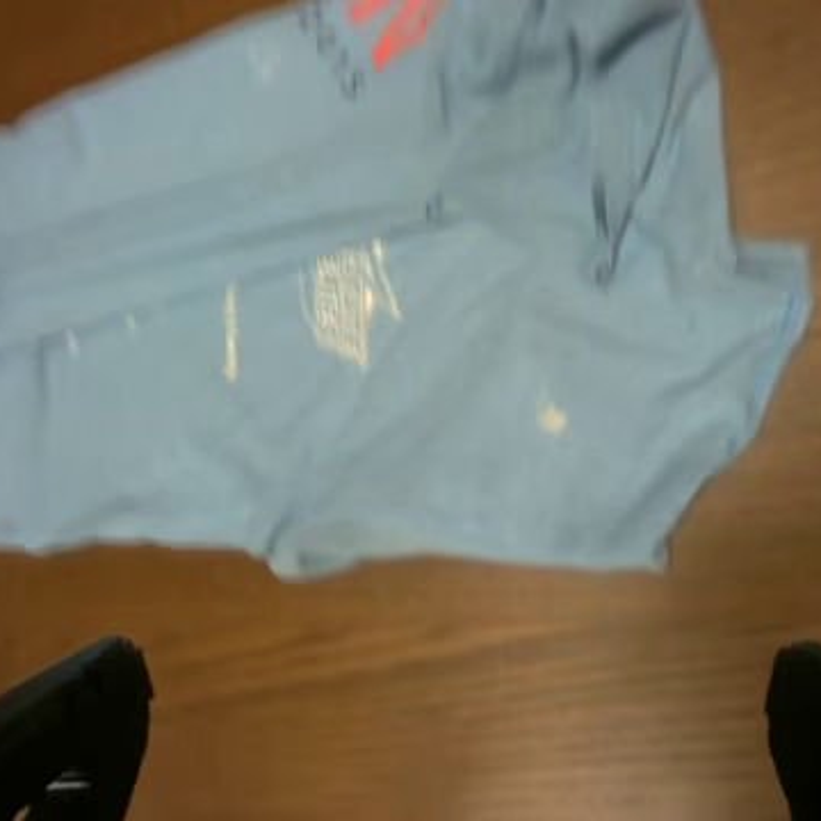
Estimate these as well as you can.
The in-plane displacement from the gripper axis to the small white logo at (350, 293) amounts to 0.063 meters left and 0.045 meters down.
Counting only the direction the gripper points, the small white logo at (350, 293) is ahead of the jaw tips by 0.340 meters.
